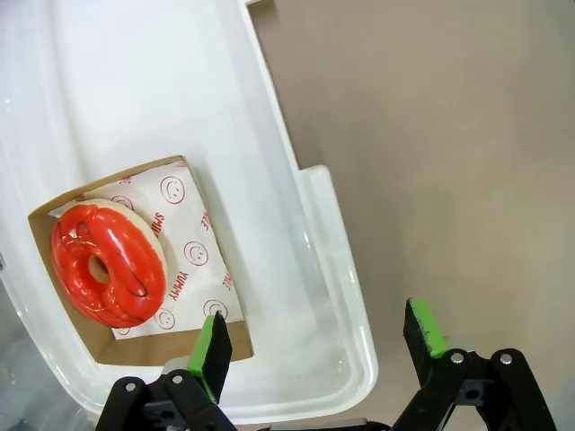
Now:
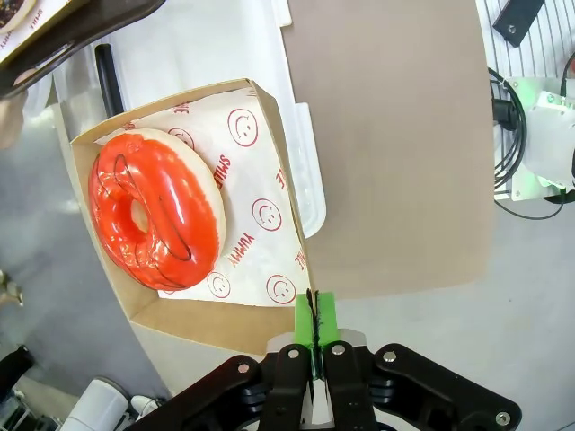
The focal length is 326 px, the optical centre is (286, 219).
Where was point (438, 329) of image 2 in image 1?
hidden
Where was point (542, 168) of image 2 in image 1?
out of view
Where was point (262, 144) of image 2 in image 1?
moved
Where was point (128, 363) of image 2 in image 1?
out of view
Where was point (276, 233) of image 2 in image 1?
moved
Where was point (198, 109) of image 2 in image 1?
moved
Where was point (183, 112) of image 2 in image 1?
moved
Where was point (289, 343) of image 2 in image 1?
on the gripper
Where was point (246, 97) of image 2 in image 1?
moved
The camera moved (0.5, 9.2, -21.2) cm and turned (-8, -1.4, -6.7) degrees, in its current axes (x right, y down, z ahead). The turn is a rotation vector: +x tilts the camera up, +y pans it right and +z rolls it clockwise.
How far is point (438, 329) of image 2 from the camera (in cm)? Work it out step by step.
Match in image 1: hidden, so can't triangulate
Depth ≈ 108.7 cm
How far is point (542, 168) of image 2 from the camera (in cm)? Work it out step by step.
Match in image 1: out of view, so can't triangulate
Depth ≈ 44.0 cm
